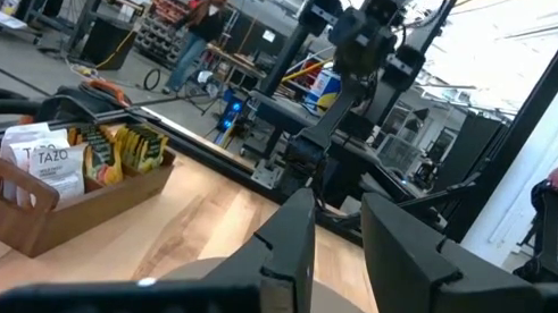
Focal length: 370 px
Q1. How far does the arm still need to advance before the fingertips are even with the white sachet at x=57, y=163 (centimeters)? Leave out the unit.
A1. 24.0

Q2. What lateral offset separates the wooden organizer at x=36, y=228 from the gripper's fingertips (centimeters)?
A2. left 25.7

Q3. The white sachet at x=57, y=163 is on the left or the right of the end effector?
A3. left

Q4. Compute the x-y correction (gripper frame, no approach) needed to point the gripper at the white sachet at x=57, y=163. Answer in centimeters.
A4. left 26.4; down 9.0

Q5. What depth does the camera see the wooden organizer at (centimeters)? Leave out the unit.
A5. 32.9

